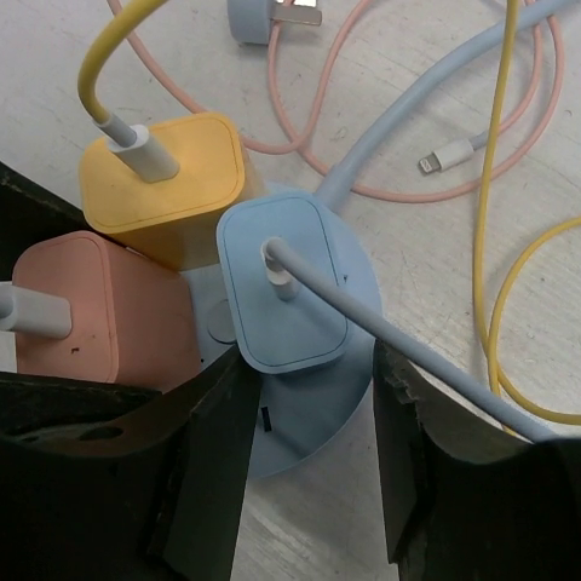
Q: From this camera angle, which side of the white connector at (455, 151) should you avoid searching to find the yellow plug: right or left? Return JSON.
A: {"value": "right"}
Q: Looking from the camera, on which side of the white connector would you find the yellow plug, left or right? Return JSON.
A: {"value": "left"}
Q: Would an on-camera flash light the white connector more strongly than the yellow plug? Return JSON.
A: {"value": "no"}
